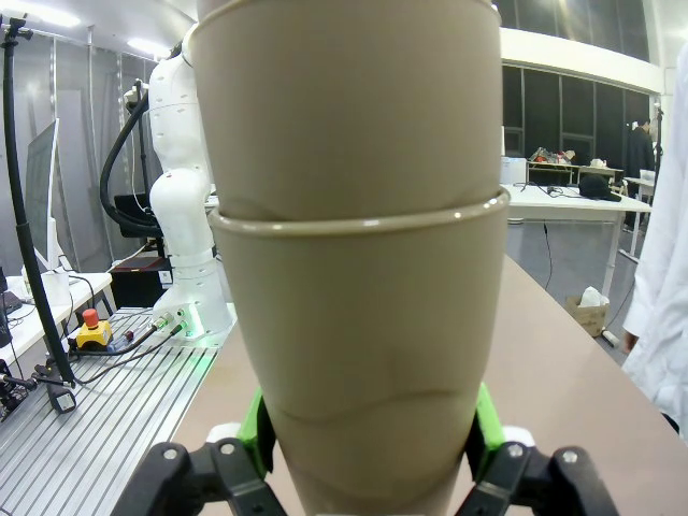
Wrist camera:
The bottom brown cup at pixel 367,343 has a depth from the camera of 0.08 meters.
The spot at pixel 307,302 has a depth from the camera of 0.07 meters.
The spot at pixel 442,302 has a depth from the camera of 0.07 meters.
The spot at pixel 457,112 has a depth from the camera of 0.06 meters.
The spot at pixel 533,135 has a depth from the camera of 5.71 meters.
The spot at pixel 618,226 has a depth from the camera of 1.89 meters.
